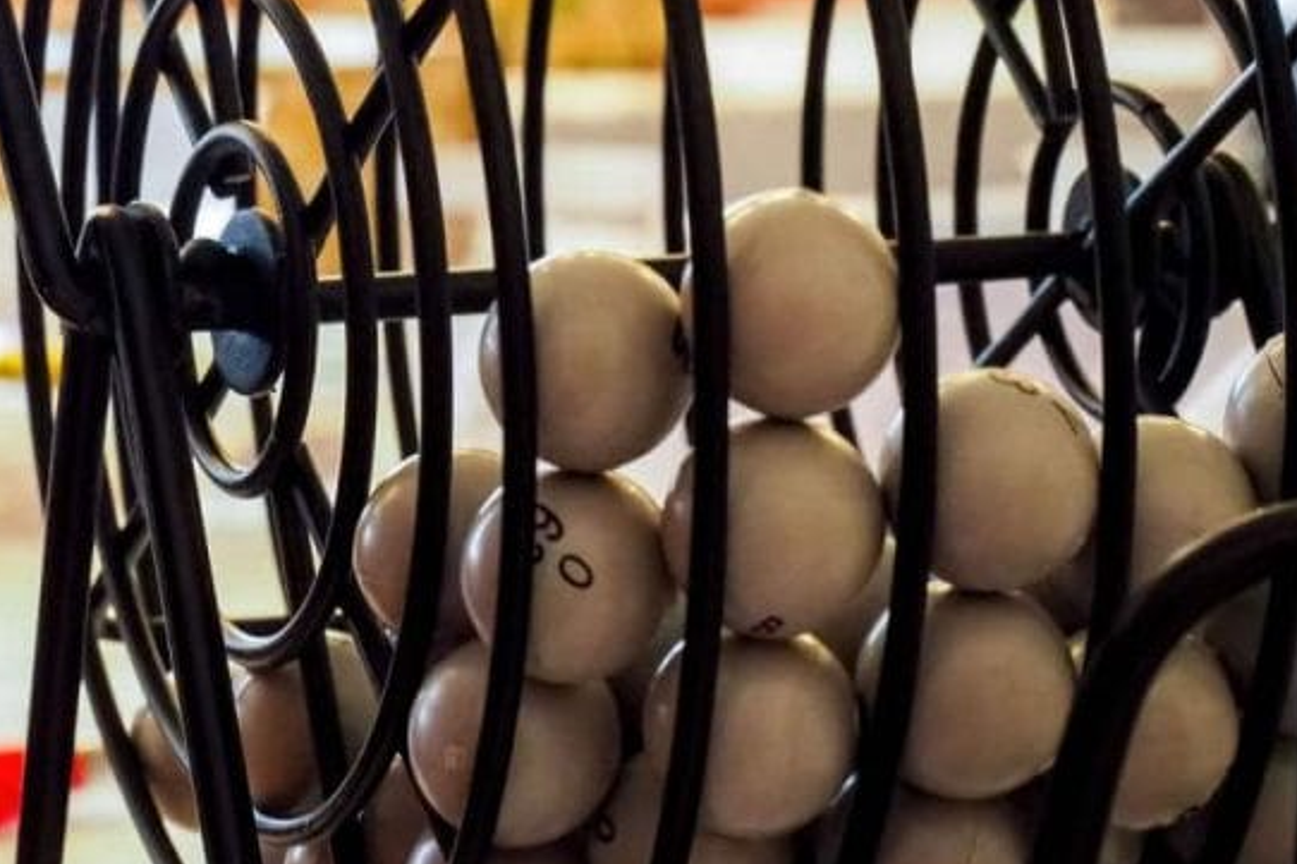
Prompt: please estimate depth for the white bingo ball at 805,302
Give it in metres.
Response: 0.389

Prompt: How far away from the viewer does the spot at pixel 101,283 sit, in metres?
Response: 0.419

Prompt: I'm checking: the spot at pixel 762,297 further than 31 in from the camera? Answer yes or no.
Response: No

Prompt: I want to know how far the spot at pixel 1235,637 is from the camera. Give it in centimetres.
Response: 40.2

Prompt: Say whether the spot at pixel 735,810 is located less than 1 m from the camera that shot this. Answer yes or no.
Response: Yes

